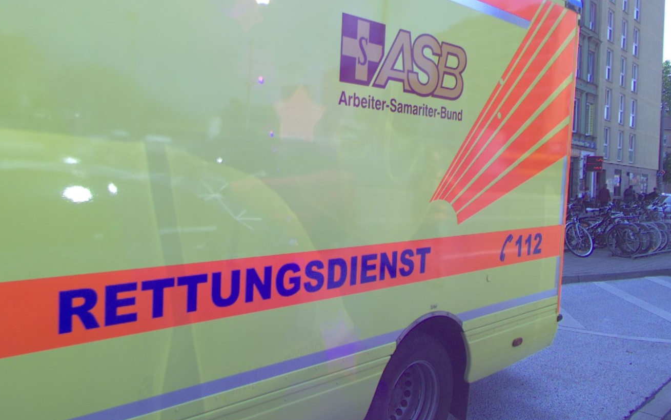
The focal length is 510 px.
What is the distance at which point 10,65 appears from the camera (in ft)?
4.15

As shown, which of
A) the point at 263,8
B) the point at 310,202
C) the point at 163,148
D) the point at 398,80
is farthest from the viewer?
the point at 398,80

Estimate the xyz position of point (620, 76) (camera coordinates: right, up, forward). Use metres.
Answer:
(20.62, 9.41, 39.30)

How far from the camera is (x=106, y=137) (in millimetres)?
1481

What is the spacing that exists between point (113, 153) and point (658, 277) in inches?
374

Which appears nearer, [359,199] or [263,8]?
[263,8]

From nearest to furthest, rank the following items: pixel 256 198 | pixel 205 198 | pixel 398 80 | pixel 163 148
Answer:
pixel 163 148, pixel 205 198, pixel 256 198, pixel 398 80

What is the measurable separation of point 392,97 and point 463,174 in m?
0.71

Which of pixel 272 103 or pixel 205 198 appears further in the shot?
pixel 205 198

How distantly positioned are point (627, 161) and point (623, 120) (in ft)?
10.3

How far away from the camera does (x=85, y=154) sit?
1263mm

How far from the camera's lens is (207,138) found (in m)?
1.46

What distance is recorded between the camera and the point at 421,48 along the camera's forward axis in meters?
2.33

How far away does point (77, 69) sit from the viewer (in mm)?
1412

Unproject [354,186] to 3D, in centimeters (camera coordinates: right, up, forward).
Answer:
(7, 9, 209)

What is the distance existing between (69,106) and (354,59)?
3.72ft

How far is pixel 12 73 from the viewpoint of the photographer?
123 cm

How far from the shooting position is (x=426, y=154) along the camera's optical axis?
2.54 m

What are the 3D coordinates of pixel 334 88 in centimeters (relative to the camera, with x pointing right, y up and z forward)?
(-1, 43, 186)

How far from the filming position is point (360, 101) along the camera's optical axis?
210cm

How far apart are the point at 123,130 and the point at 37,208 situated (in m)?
0.30

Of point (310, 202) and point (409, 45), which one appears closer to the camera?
point (310, 202)

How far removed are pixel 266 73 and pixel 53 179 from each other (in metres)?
0.71
